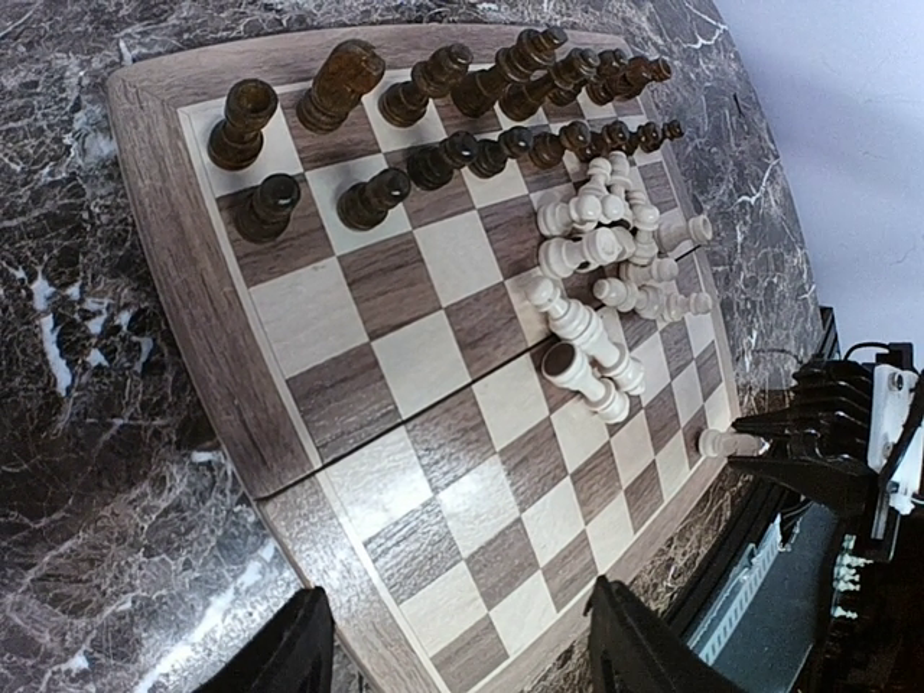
The Euclidean distance from the gripper fingertips to the board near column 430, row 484 is 7.6 cm.
Centering the tool tip on the cream-white rook near column 598, row 249 calls for a sideways translation of 5.5 cm right.
The left/right gap between the gripper fingers and the white pawn near column 566, row 367 measures 4.2 cm right.
In the tool frame, the up-or-down offset from the tool line to the cream-white rook near column 598, row 249 is 4.7 cm up.
